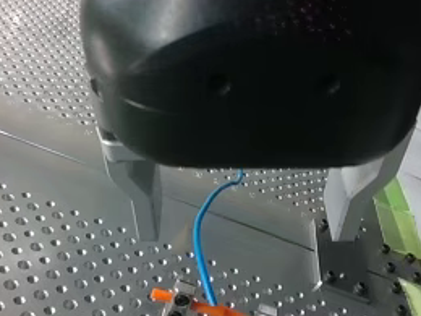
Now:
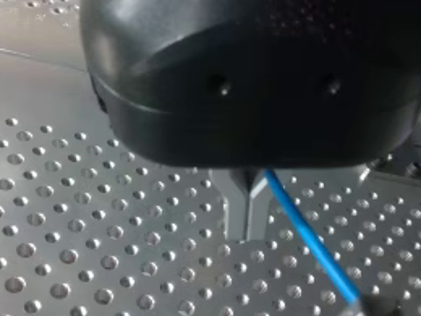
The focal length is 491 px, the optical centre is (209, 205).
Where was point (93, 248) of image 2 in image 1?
[88, 302]
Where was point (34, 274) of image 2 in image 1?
[42, 312]
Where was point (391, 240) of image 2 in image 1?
out of view
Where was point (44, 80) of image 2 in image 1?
[80, 177]
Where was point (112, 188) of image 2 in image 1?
[113, 262]
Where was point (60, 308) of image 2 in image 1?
out of view
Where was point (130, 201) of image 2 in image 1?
[124, 273]
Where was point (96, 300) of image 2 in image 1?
out of view
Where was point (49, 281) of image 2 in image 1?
out of view
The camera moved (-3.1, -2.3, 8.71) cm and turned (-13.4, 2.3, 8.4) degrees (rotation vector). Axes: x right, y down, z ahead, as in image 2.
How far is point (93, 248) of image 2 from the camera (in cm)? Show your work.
Match in image 1: (88, 302)
Lens distortion: small
Corrected for the turn = (88, 302) rotated by (13.4, -2.3, -8.4) degrees = (77, 204)
Shift in y = 204 - 248 = -44 px
Pixels from centre = 204 - 205 = -1 px
Depth = (focal length * move down - pixels from centre * move ahead) / shift = (491 * (-2.3) - (-1) * 8.71) / (-44) = (-1129.3 - (-8.71)) / (-44) = -1120.59 / (-44) = 25.5 cm
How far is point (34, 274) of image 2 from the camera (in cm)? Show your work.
Match in image 1: (42, 312)
Lens distortion: small
Corrected for the turn = (42, 312) rotated by (13.4, -2.3, -8.4) degrees = (34, 221)
Shift in y = 221 - 274 = -53 px
Pixels from centre = 221 - 205 = 16 px
Depth = (focal length * move down - pixels from centre * move ahead) / shift = (491 * (-2.3) - 16 * 8.71) / (-53) = (-1129.3 - 139.36) / (-53) = -1268.66 / (-53) = 23.9 cm
